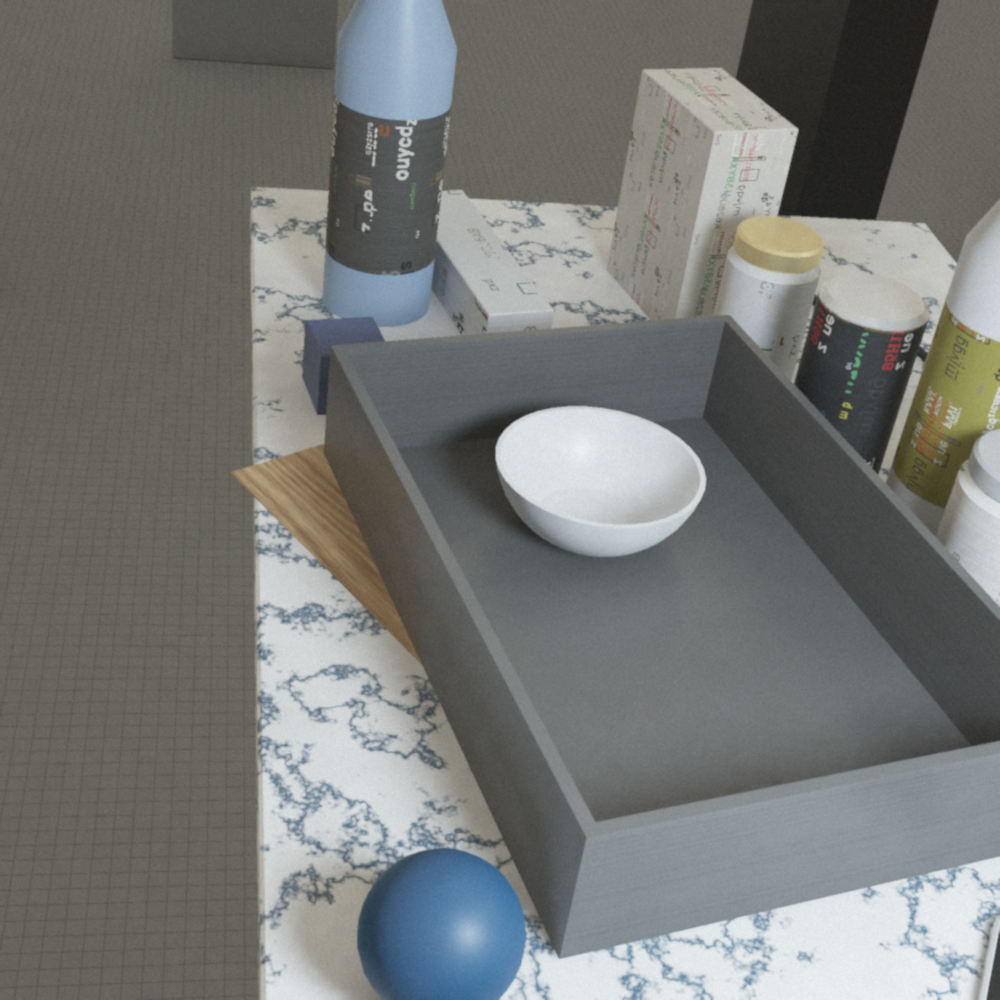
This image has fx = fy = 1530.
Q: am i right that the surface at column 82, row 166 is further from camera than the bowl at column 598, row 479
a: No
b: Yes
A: b: Yes
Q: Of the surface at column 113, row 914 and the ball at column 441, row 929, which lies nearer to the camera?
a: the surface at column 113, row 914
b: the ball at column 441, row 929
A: b: the ball at column 441, row 929
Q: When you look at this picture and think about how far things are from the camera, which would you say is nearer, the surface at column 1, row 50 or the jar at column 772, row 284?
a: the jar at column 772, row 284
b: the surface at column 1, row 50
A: a: the jar at column 772, row 284
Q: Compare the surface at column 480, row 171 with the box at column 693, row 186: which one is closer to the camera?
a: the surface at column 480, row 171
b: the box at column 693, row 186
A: b: the box at column 693, row 186
